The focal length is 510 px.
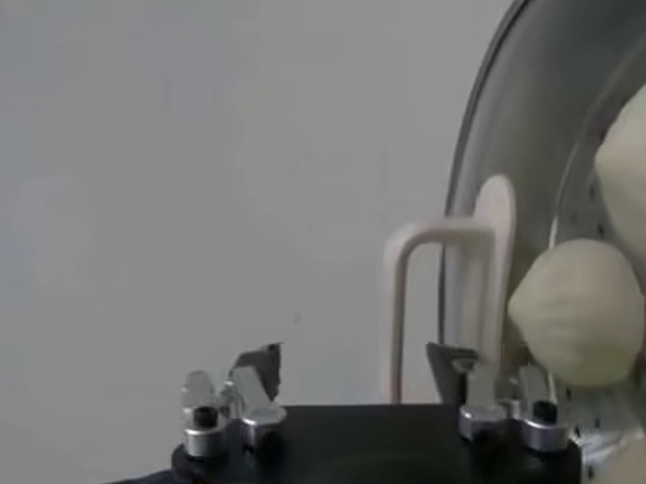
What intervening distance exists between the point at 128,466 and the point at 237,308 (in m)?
0.207

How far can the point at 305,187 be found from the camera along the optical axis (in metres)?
0.513

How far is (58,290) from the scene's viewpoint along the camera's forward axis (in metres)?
0.526

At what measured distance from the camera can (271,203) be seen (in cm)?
51.4

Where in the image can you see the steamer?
(530, 72)

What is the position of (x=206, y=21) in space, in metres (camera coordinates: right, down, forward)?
(-0.112, -0.212, 0.490)

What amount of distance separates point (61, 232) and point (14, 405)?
7.47 inches

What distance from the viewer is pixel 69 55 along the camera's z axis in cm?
49.9

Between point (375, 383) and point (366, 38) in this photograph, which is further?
point (375, 383)

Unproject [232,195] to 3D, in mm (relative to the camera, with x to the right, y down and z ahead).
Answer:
(-90, -47, 513)

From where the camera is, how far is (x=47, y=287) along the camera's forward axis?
52.6 cm

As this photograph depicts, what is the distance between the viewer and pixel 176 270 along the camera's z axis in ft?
1.709

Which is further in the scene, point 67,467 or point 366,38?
point 67,467

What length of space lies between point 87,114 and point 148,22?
108 mm

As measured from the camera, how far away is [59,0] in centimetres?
49.1

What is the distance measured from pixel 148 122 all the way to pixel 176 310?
7.47 inches

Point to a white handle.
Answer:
[497,270]

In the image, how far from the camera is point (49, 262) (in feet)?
1.716

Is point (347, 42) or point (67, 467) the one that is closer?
point (347, 42)
